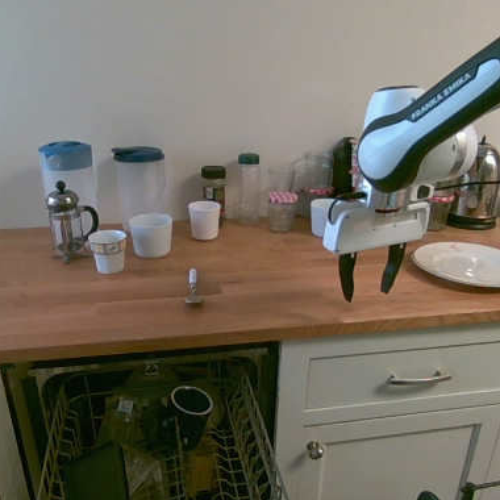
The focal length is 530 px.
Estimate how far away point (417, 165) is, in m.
0.674
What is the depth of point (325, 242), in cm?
85.7
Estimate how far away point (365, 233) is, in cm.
85.7
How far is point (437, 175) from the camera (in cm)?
71.8
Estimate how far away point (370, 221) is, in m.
0.856
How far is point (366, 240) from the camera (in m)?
0.864
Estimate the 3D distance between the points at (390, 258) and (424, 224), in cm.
8.0
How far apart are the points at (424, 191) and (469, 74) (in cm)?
28.7
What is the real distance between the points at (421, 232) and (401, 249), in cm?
4.4
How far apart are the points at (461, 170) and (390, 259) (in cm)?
22.7
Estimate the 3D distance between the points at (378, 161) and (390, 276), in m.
0.305
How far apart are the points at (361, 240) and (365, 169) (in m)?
0.174
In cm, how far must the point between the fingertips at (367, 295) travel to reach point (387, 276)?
4.9
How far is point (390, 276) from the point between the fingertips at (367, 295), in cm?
5.1
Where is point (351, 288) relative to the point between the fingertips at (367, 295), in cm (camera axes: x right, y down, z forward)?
-3.8, -1.2, -3.7
